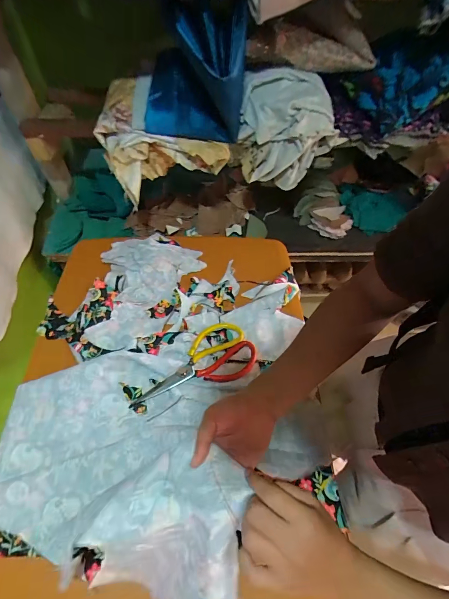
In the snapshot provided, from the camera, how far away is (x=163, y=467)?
1.120 ft

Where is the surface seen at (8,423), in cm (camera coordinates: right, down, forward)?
(-33.1, 19.0, 49.0)

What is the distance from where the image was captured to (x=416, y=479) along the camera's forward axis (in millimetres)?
299

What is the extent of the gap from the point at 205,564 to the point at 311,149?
0.67 metres

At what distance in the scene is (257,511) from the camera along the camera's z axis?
0.29 meters

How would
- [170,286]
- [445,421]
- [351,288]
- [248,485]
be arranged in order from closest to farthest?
[445,421] < [248,485] < [351,288] < [170,286]

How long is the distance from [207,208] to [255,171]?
24.3 centimetres

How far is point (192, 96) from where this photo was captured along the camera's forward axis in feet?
1.94

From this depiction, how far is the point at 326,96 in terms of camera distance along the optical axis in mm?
599

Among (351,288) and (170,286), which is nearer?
(351,288)

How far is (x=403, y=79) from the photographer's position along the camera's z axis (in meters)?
0.59

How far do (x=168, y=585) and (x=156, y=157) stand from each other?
0.66 metres

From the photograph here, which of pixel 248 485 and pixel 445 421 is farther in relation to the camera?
pixel 248 485

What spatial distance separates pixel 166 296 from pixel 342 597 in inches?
19.11

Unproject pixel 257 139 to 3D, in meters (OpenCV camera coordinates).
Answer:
(0.064, -0.305, 0.609)

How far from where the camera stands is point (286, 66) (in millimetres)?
572

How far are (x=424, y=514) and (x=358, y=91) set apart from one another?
68.5cm

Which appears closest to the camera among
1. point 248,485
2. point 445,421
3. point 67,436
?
point 445,421

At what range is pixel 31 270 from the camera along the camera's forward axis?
0.93 meters

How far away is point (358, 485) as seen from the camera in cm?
46.3

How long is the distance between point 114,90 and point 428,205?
1.889 feet

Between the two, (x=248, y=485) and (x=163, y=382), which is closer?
(x=248, y=485)

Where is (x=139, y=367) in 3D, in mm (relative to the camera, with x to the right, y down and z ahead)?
(-139, 111, 523)
